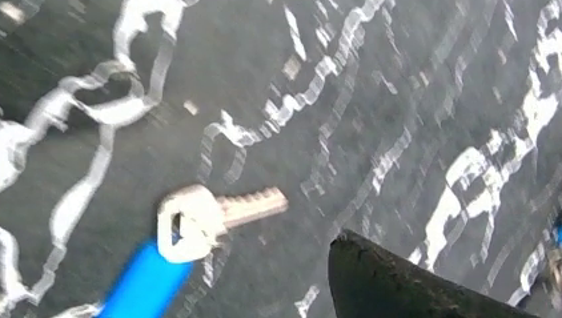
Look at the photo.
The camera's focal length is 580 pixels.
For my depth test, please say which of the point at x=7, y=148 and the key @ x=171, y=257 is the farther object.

The key @ x=171, y=257.

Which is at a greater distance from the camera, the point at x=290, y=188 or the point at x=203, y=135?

The point at x=290, y=188.

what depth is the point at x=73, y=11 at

5.3 inches.

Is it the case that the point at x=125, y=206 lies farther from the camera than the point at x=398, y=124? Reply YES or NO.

NO.

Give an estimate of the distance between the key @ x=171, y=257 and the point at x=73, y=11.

3.5 inches.

